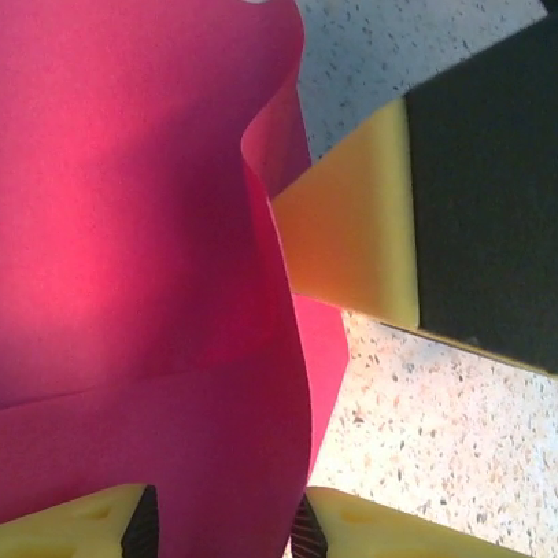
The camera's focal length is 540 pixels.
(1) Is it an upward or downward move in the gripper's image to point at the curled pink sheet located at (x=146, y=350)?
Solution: up
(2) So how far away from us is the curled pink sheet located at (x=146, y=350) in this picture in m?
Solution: 0.107
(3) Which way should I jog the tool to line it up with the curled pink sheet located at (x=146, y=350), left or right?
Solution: left
